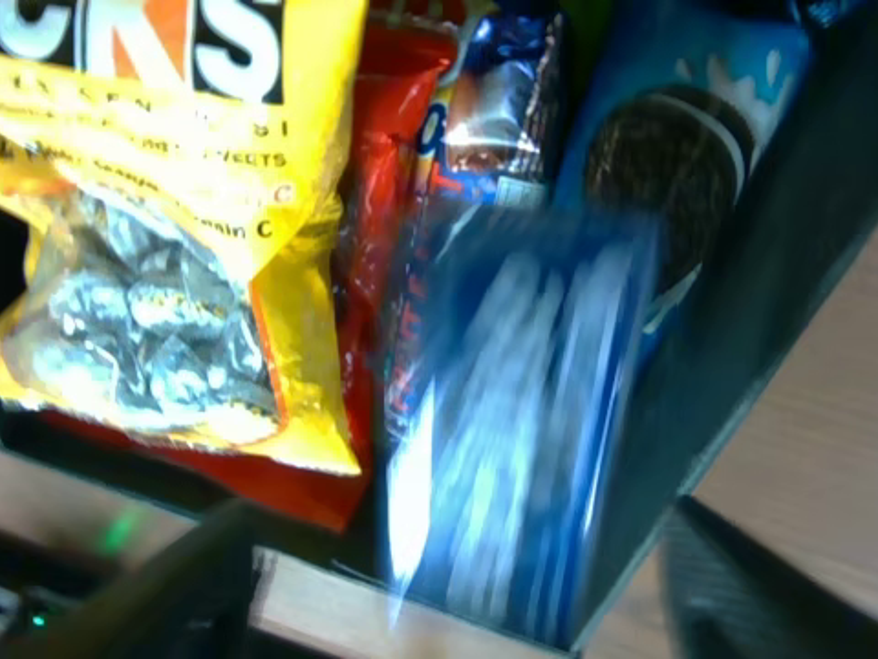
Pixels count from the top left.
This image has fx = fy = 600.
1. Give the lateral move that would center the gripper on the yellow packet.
left by 7.2 centimetres
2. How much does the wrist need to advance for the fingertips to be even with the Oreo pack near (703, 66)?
5.2 centimetres
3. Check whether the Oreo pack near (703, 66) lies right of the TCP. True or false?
true
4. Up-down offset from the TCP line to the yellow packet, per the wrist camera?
up by 6.5 centimetres
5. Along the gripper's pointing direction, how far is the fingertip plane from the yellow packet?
3.7 centimetres
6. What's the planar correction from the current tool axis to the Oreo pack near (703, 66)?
right by 4.8 centimetres, then up by 7.0 centimetres
